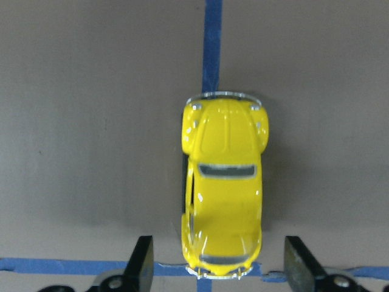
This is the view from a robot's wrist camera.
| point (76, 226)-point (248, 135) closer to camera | point (248, 135) |
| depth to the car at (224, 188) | 139 mm |
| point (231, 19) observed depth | 165 mm |
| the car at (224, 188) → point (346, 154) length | 91 mm |
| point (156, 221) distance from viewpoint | 180 mm |
